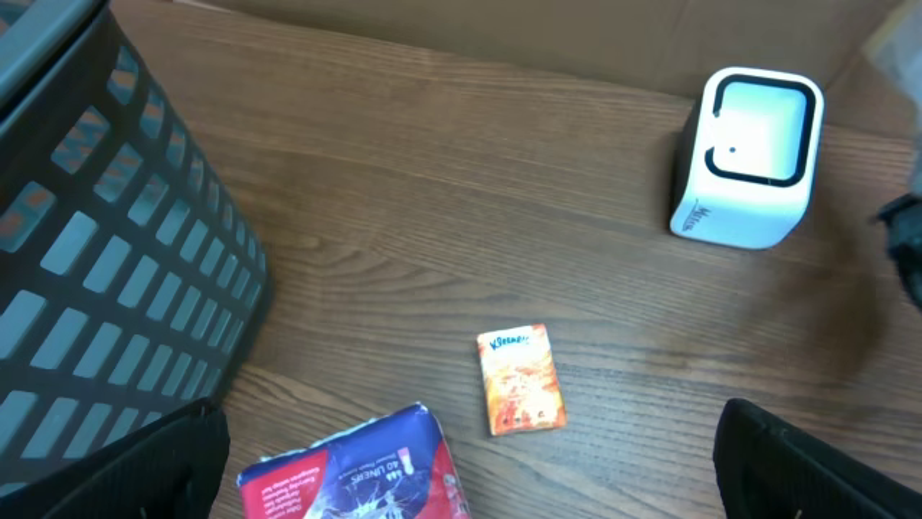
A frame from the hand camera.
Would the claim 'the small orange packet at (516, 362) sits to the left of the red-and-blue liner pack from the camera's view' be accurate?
no
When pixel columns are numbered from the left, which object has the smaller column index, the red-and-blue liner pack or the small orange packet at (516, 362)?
the red-and-blue liner pack
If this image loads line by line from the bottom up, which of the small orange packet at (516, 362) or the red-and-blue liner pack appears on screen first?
the red-and-blue liner pack
